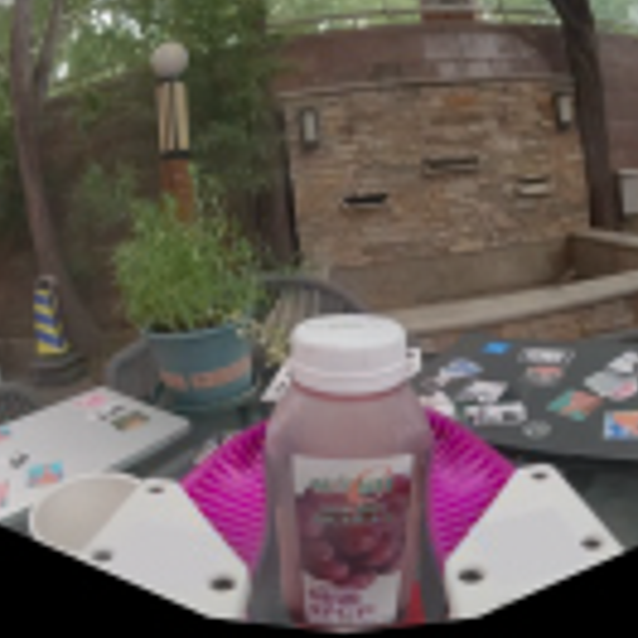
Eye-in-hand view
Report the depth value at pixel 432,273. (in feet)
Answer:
Roughly 10 feet from the viewpoint.
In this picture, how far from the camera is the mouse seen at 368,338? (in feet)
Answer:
I'd need a view that shows the mouse, and this one doesn't.
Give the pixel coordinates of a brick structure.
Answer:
432,171
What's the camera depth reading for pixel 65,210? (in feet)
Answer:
Somewhere near 8 feet.
